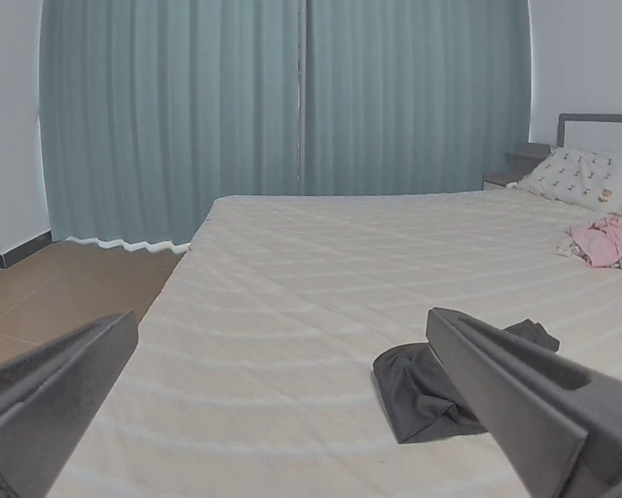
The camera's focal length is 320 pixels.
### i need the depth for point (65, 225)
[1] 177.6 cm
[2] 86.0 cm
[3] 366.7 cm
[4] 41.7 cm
1

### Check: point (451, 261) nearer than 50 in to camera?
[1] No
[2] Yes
2

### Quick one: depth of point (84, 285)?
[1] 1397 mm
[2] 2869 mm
1

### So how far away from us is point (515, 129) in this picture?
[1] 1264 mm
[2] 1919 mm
2

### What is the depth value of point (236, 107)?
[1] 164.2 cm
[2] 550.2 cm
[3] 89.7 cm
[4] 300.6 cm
1

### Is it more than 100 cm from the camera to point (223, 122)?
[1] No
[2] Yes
2

